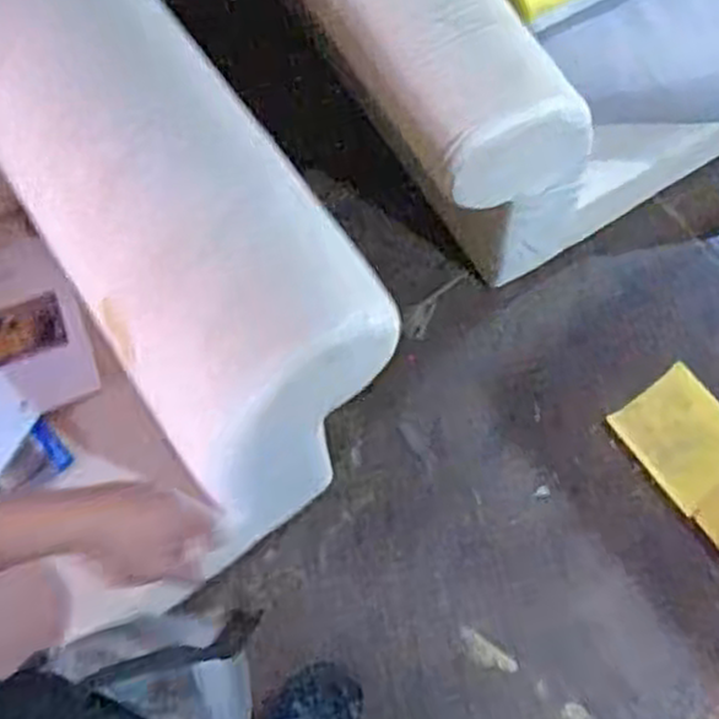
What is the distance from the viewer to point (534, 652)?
1409 millimetres

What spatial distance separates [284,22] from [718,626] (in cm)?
111.3

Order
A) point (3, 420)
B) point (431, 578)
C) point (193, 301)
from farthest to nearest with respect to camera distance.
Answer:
point (431, 578) → point (3, 420) → point (193, 301)

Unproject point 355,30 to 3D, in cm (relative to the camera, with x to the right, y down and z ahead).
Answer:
(-0.6, -46.4, 119.1)

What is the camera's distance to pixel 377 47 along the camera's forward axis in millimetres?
1177

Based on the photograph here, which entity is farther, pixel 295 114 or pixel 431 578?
pixel 431 578

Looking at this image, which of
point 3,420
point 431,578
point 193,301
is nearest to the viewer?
point 193,301

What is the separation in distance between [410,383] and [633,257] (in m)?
0.461

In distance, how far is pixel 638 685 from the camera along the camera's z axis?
4.487ft

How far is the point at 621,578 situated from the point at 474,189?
68.5cm

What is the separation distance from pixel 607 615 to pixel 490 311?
52.4 centimetres

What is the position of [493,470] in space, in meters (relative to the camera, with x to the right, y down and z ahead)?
(0.235, 0.180, 1.539)

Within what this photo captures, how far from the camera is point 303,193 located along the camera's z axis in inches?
46.83

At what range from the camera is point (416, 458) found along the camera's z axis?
1.546 metres

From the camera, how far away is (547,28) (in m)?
1.451

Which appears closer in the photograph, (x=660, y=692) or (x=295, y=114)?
(x=295, y=114)

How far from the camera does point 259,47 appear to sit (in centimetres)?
124.4

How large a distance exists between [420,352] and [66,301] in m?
0.576

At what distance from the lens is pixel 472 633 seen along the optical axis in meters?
1.436

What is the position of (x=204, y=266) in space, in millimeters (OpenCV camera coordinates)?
(-200, -129, 1200)

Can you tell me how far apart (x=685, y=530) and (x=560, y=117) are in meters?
0.743

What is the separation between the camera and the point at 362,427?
154.7 centimetres
